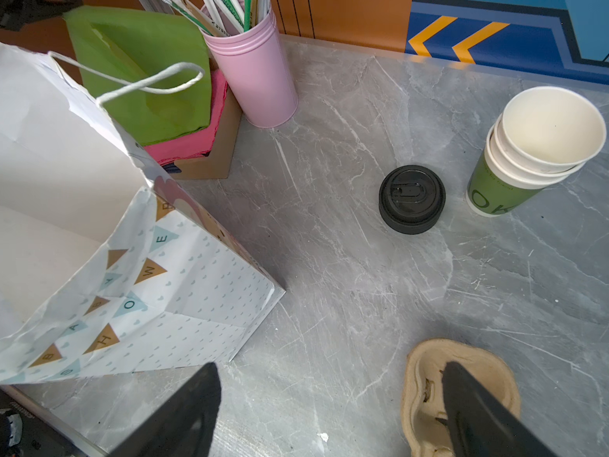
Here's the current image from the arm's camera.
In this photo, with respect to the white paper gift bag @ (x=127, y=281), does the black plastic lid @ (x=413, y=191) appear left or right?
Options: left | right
right

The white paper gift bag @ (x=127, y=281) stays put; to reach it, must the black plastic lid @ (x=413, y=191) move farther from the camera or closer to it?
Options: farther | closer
closer

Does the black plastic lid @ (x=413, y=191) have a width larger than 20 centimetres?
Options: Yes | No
No

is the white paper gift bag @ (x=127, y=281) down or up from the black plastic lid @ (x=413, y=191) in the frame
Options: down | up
down

